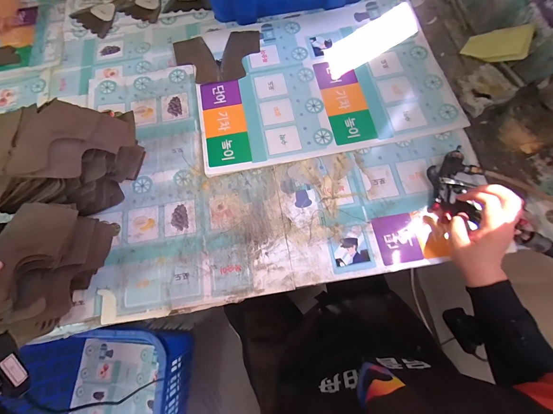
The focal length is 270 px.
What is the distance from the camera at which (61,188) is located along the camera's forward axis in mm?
416

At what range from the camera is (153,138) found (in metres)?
0.562

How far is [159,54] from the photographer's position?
638 millimetres

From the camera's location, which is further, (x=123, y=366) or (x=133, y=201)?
(x=123, y=366)

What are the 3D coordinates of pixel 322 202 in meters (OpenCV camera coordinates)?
(0.085, -0.008, 0.500)

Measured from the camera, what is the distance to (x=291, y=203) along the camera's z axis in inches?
19.81

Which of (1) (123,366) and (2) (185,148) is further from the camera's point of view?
(1) (123,366)

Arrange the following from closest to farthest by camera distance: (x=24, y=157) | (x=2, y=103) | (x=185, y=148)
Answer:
(x=24, y=157) → (x=185, y=148) → (x=2, y=103)

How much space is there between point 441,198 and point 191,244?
447 millimetres

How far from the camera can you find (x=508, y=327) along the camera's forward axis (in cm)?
39.5

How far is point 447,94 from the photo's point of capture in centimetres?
51.9

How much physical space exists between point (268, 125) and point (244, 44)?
22.7 cm

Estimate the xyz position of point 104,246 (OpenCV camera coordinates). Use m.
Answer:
(-0.276, 0.063, 0.430)

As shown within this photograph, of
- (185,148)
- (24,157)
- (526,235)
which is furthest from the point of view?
(185,148)

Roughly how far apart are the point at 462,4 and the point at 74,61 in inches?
35.80

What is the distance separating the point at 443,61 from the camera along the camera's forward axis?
1.803 feet

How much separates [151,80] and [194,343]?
0.966m

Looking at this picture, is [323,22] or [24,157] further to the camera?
[323,22]

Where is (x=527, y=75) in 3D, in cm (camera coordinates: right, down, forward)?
(44.8, -23.5, 48.0)

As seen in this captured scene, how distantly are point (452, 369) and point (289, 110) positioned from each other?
61.9 cm

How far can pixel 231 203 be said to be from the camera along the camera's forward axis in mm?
509

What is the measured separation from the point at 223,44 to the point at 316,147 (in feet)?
1.136

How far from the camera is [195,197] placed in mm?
514
